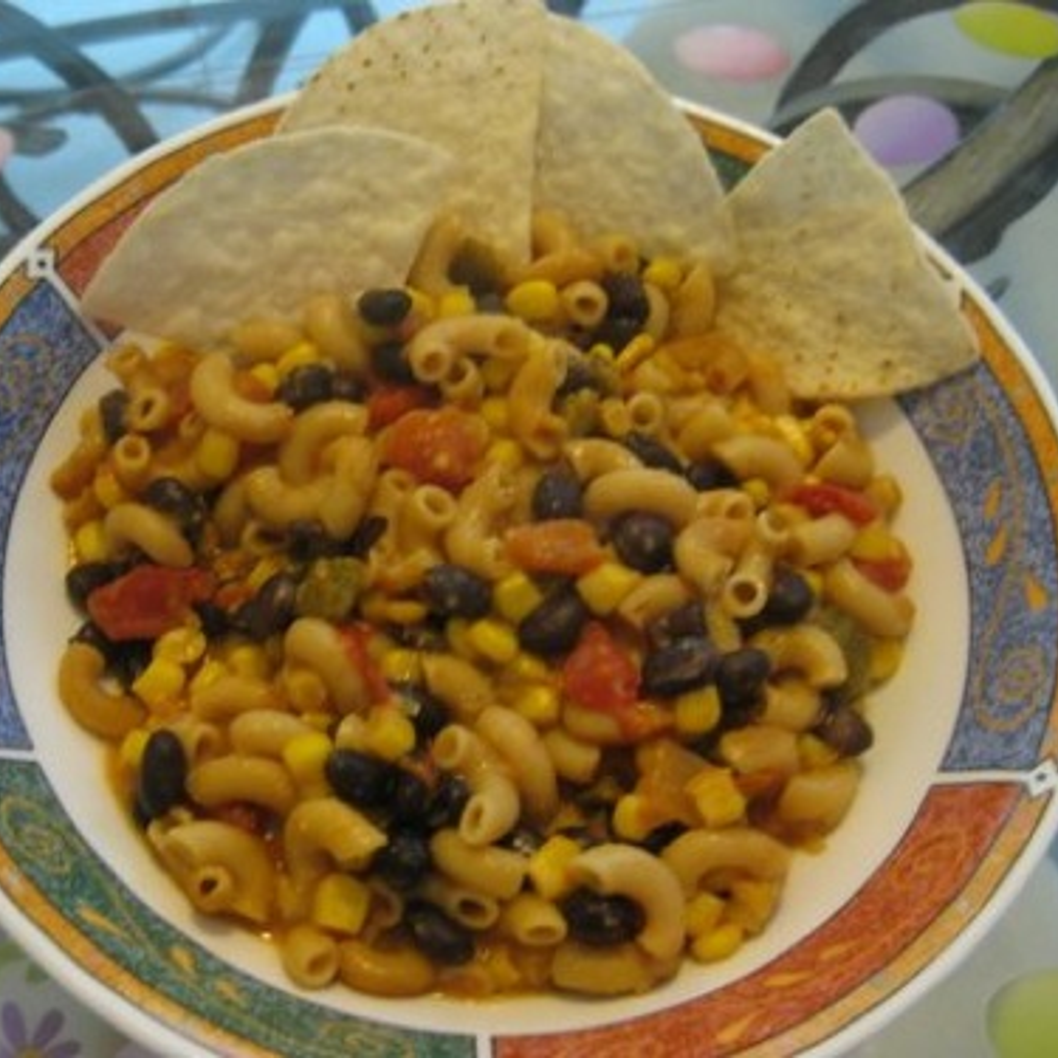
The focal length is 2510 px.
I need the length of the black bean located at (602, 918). about 1.3 centimetres
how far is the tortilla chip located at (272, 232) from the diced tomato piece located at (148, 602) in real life about 7.1 centimetres
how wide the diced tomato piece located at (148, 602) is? about 1.2 centimetres
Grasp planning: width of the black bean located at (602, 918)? about 0.8 centimetres
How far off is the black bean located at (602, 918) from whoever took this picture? about 39.3 centimetres
